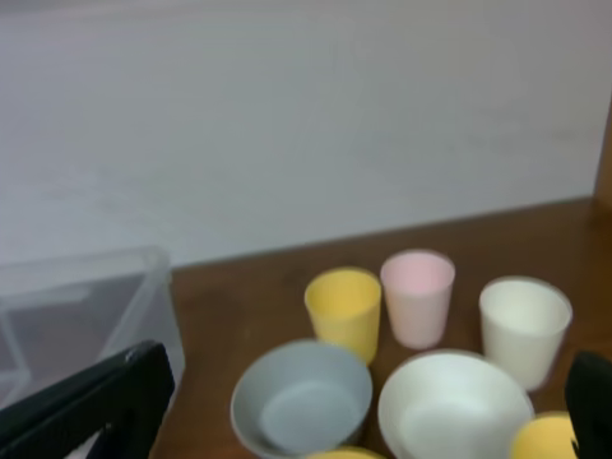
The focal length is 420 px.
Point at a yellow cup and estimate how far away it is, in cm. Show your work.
Pixel: (342, 297)
Edges: (340, 344), (344, 268)
Size in the image = √((344 − 340)² + (344 − 268)²) = 76 px
True size ≈ 8.0 cm
Distance from the camera = focal length × true size ÷ size in the image = 420 × 8.0 ÷ 76 = 44.2 cm
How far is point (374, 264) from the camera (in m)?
0.594
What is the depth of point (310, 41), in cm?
53.3
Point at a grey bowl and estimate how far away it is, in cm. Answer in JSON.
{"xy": [302, 394], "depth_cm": 39.6}
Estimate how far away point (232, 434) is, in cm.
36.5
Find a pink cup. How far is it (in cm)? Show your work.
Pixel: (418, 272)
Edges: (417, 250), (417, 348)
Size in the image = 348 − 250 = 98 px
True size ≈ 10.5 cm
Distance from the camera = focal length × true size ÷ size in the image = 420 × 10.5 ÷ 98 = 45.0 cm
